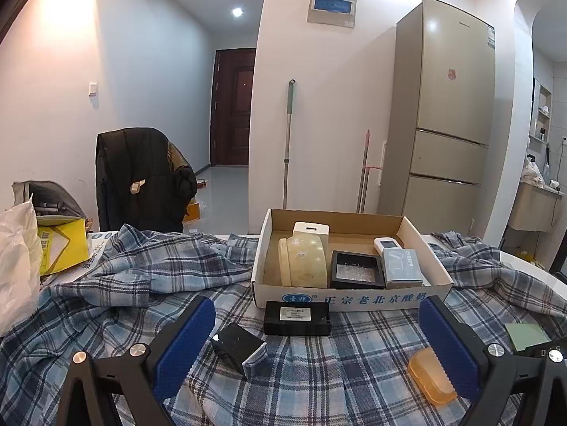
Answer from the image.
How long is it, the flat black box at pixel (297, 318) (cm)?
6.5cm

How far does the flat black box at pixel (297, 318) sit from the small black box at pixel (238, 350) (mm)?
73mm

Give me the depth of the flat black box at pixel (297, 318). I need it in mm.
232mm

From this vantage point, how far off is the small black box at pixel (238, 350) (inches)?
6.9in

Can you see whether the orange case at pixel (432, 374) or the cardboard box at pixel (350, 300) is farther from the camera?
the cardboard box

